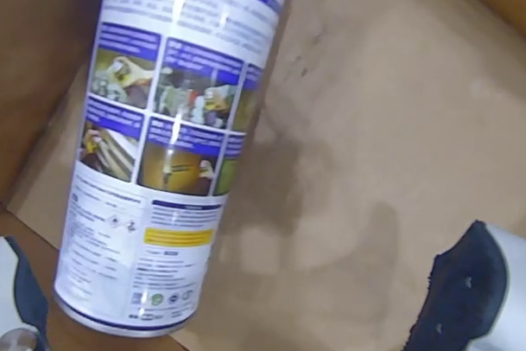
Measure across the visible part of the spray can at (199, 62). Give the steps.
Actual size ~ 6.0 cm
Edges: (94, 43), (264, 75)
Size in the image = sqrt((264 - 94)**2 + (75 - 43)**2) = 173 px
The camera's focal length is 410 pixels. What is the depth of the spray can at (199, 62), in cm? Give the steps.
Depth = focal length * actual size / size in the image = 410 * 6.0 / 173 = 14.2 cm
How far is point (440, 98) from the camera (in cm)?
17.9
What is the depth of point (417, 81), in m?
0.179
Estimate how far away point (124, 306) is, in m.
0.159
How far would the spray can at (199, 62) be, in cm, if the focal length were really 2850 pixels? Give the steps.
Depth = focal length * actual size / size in the image = 2850 * 6.0 / 173 = 98.8 cm
